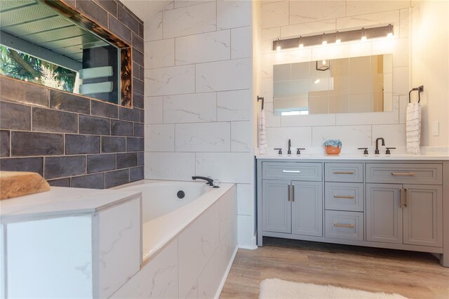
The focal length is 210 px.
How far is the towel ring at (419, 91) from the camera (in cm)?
211.5
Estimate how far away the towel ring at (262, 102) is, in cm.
237.1
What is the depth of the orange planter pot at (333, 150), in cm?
224.0
